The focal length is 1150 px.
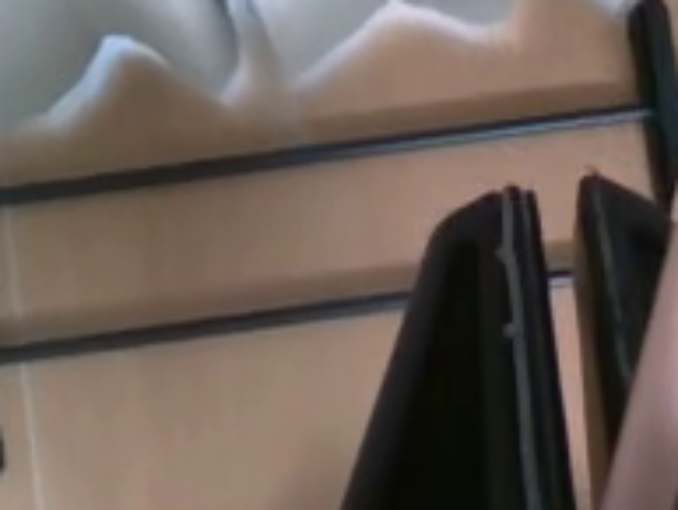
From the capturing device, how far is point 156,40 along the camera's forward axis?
3.821 ft

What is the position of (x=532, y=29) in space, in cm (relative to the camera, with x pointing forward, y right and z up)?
(124.7, 21.4, 24.7)

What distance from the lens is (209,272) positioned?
4.031 ft

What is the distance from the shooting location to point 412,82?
4.092 ft

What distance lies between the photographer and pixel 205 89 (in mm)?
1253

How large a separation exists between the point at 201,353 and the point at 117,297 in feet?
0.35

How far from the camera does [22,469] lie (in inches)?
47.89

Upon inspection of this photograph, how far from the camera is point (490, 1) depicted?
3.706ft

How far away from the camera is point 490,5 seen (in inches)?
44.97

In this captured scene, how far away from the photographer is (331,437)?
120.0 cm

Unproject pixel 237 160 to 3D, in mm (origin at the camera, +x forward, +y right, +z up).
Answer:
(1233, -104, 100)

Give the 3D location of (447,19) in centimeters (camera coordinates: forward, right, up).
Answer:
(125.0, 12.1, 25.7)

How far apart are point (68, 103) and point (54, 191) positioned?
0.10 metres

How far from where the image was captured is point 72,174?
1.25 meters
